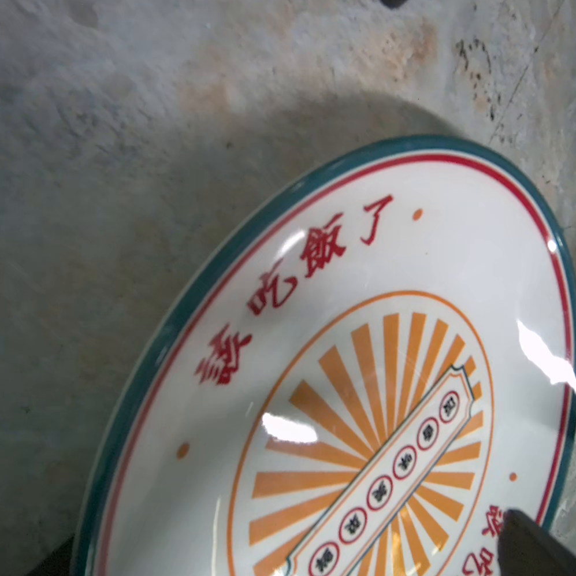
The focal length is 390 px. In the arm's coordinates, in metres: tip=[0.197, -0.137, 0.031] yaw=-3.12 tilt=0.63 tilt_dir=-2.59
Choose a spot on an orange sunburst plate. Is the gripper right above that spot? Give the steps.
Orange sunburst plate: at (364, 398)
Where the gripper would land: (270, 484)
Gap right in the picture ≈ 0.035 m
Gap up in the picture ≈ 0.016 m
Picture right, in the arm's axes = (cos(yaw), sin(yaw)) = (cos(-3.12), sin(-3.12)) = (-1.000, -0.022)
Picture up, in the arm's axes = (-sin(yaw), cos(yaw)) = (0.022, -1.000)
Move = gap right × picture right + gap up × picture up = 0.035 × (-1.000, -0.022) + 0.016 × (0.022, -1.000) = (-0.035, -0.017) m
Goal = tip + move = (0.197, -0.137) + (-0.035, -0.017) = (0.162, -0.154) m
Distance to move = √((-0.035)² + (-0.017)²) = 0.039 m
Lined up (within 0.02 m)? 0.039 ≥ 0.02, so no
